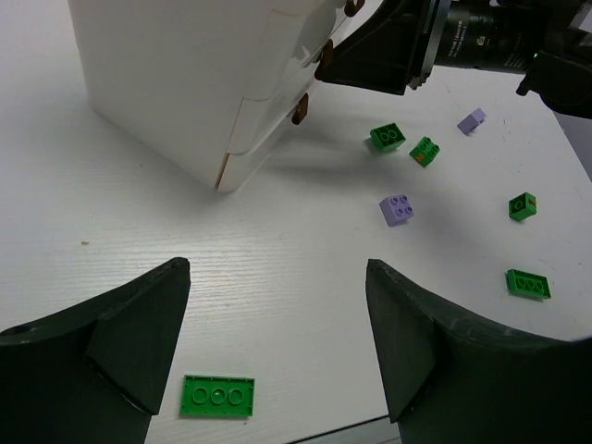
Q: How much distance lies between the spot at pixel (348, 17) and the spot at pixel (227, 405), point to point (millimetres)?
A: 377 mm
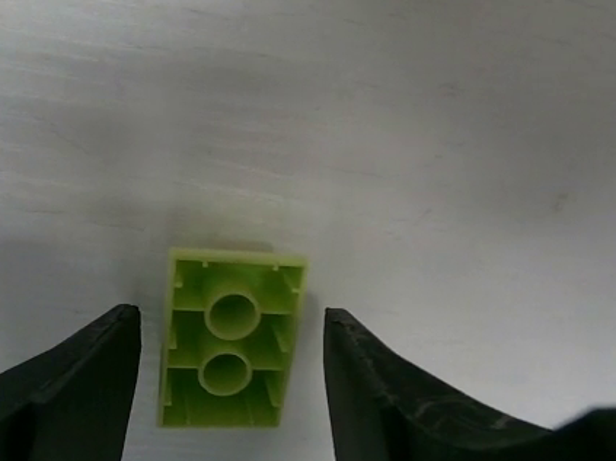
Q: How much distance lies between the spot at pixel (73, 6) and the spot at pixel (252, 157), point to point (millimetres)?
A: 53 mm
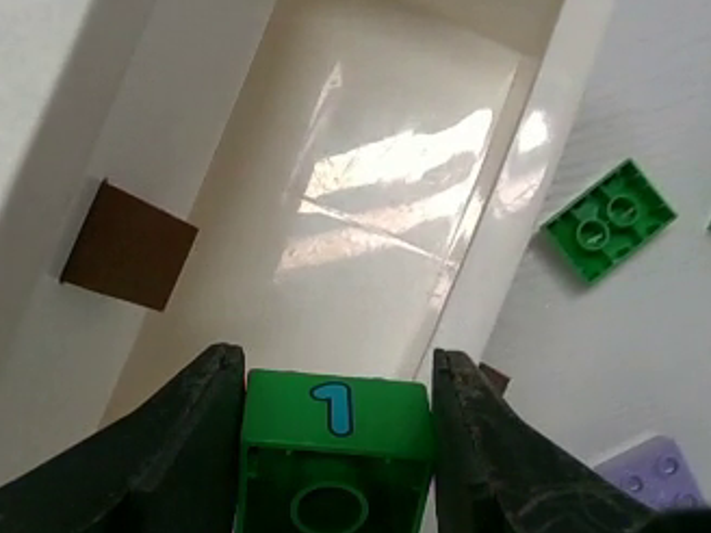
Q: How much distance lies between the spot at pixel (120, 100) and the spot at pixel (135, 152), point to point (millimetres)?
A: 17 mm
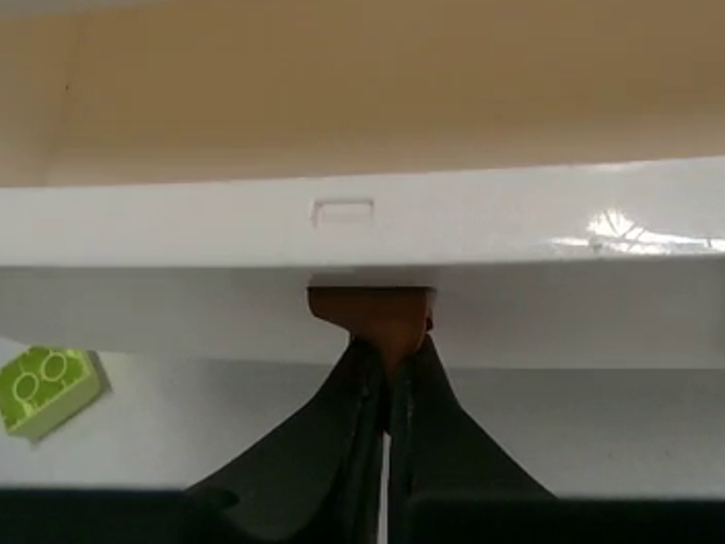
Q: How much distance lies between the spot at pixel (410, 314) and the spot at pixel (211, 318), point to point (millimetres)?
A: 44 mm
